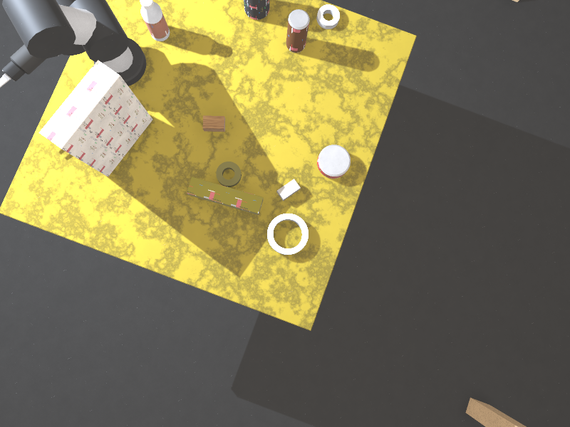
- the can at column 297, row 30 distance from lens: 1186 millimeters
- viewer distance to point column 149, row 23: 1206 millimeters
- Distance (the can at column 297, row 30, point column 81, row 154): 593 millimeters
